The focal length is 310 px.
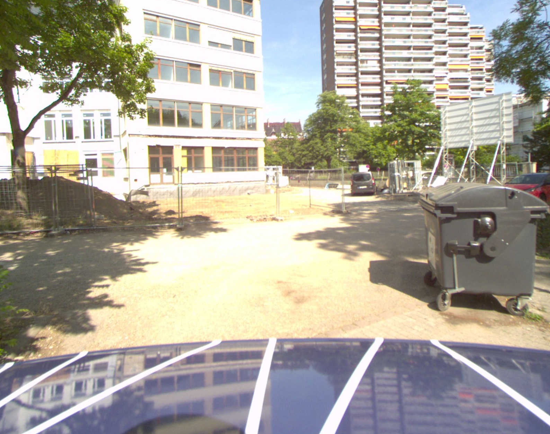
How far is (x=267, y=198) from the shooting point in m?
23.8

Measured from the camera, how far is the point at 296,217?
1304cm

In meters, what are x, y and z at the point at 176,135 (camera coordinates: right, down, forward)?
(-8.93, -7.45, 27.86)

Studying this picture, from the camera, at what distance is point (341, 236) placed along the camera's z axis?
9051 millimetres

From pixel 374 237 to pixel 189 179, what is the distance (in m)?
23.4

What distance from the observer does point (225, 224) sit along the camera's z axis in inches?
463

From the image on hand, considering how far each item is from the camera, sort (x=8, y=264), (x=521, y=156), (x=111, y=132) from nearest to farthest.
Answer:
(x=8, y=264) < (x=111, y=132) < (x=521, y=156)

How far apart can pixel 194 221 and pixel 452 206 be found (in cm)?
1009

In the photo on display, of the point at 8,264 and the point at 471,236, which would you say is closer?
the point at 471,236

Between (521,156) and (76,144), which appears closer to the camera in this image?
(76,144)

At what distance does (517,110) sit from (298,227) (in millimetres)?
58397

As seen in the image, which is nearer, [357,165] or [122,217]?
[122,217]

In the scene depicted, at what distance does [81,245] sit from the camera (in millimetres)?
8589

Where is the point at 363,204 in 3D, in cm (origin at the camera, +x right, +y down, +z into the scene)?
(510, -74, 1820)

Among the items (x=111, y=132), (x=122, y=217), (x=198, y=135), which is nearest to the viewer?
(x=122, y=217)

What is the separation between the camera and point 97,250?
8.09 metres

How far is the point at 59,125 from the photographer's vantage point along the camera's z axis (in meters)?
30.6

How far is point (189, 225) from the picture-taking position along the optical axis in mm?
11519

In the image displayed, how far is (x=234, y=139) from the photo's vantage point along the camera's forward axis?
102ft

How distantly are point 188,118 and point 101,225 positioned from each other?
26.1 metres

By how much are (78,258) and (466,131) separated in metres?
26.3

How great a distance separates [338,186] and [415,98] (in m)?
12.2

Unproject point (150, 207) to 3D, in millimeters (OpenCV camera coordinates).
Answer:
(-7289, -572, 18502)
